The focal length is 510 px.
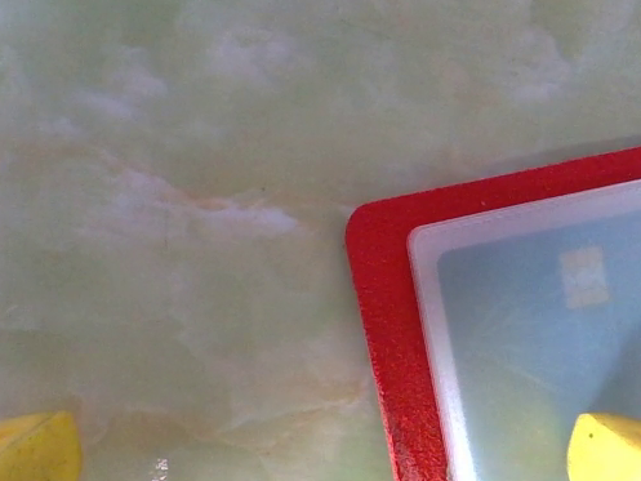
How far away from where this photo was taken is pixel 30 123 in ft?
0.311

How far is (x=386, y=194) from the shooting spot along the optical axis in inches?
3.89

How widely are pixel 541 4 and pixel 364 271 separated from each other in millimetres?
63

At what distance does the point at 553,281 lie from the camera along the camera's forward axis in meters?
0.096

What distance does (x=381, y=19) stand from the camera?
98mm

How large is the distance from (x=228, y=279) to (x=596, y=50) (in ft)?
0.280

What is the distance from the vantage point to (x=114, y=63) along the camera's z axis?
0.313 ft

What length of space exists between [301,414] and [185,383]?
0.92 inches

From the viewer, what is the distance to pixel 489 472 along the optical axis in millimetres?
101

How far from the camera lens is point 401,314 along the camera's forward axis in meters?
0.099

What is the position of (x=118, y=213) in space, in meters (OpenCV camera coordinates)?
(-0.039, -0.005, 0.096)

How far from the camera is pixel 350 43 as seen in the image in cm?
9.8

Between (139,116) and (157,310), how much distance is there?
3.7 cm

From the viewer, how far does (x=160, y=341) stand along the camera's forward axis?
97 millimetres

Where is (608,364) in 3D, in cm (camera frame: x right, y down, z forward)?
(5.6, 2.4, 9.8)

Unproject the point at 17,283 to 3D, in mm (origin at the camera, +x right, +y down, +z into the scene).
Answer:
(-58, 8, 95)

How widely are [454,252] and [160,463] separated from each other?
7.0 centimetres

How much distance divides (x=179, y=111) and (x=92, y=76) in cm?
1.8
